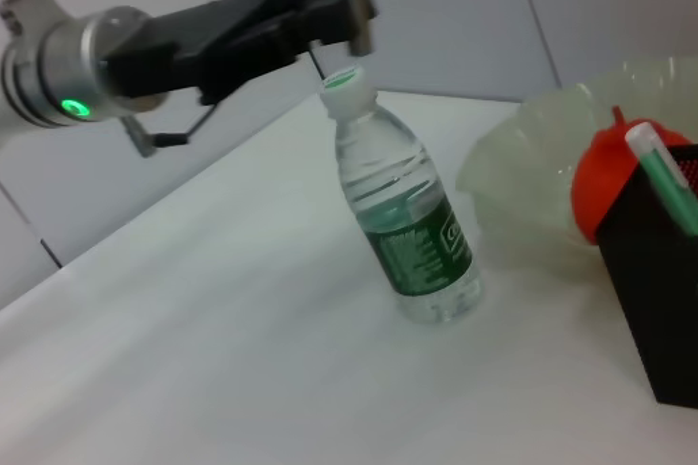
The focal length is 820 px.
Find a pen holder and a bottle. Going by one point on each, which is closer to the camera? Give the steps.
Pen holder: pixel (672, 277), depth ≈ 35.7 cm
Bottle: pixel (389, 178), depth ≈ 50.0 cm
Depths: 35.7 < 50.0
Answer: pen holder
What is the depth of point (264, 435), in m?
0.528
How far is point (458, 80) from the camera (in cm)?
83.7
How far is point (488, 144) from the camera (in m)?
0.613
